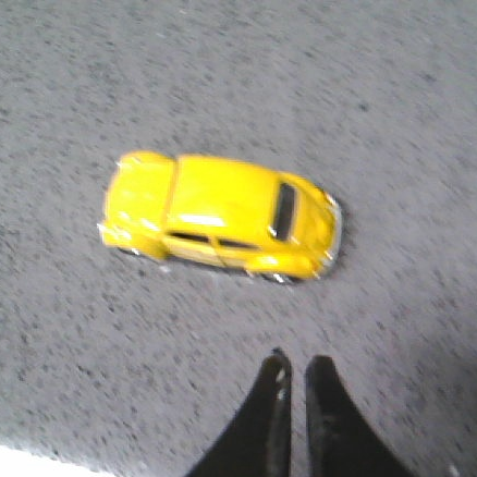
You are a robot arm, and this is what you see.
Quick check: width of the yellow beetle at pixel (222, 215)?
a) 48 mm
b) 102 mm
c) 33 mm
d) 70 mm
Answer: a
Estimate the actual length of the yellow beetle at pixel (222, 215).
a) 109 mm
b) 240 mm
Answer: a
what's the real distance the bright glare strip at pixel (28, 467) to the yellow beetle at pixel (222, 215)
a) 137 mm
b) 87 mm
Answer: a
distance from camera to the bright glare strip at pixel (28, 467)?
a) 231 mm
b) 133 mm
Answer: a
